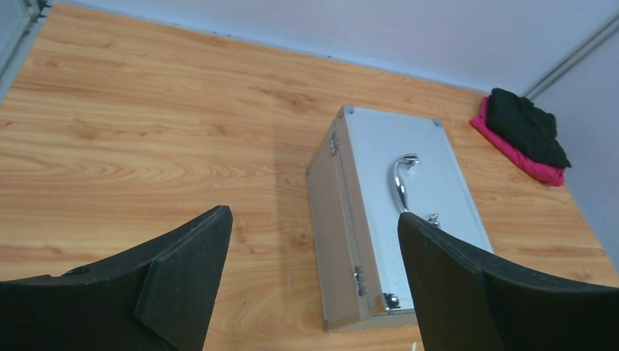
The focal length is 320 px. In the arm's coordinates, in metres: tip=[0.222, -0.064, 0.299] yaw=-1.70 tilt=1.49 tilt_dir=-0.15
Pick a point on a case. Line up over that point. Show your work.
Case: at (383, 170)
Spot straight below the gripper: (239, 326)
Error right in the picture ≈ 0.125 m
Error up in the picture ≈ 0.151 m
Picture right, in the arm's axes = (cos(yaw), sin(yaw)) = (cos(-1.70), sin(-1.70)) = (-0.129, -0.992)
Picture up, in the arm's axes = (-sin(yaw), cos(yaw)) = (0.992, -0.129)
Move = error right * picture right + error up * picture up = 0.125 * (-0.129, -0.992) + 0.151 * (0.992, -0.129) = (0.134, -0.143) m
Goal = tip + move = (0.222, -0.064) + (0.134, -0.143) = (0.356, -0.207) m
Length of the move = sqrt(0.134^2 + (-0.143)^2) = 0.196 m
Lined up already (within 0.02 m)? 0.196 >= 0.02, so no
